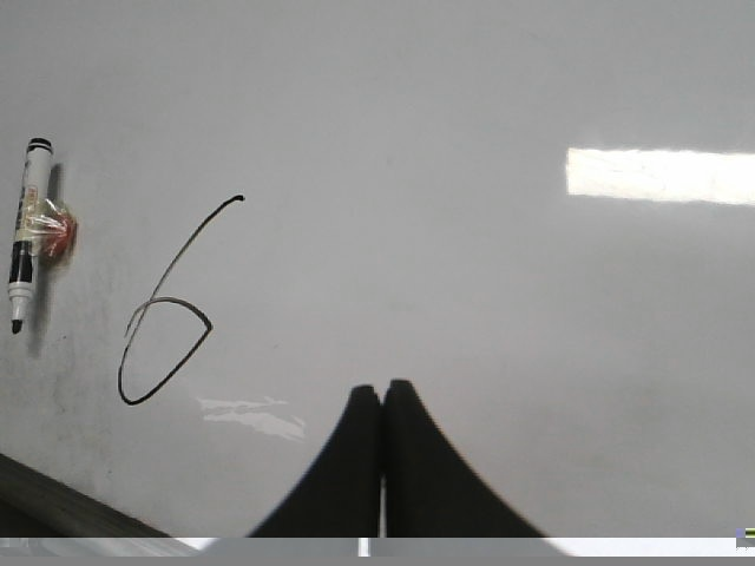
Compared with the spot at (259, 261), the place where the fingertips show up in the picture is lower.
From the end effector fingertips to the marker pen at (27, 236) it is 347 millimetres.
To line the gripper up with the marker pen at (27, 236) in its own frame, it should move 224 millimetres left and 39 millimetres down.
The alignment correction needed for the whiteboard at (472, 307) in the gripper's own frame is 40 millimetres right and 32 millimetres down.
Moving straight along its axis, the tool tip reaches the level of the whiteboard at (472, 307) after 129 millimetres.
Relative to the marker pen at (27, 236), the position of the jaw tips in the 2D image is lower.
